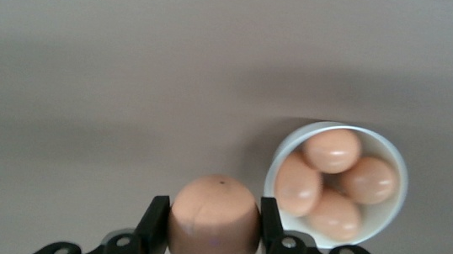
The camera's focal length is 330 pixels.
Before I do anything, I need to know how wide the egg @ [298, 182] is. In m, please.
0.039

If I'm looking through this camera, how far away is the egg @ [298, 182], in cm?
27.5

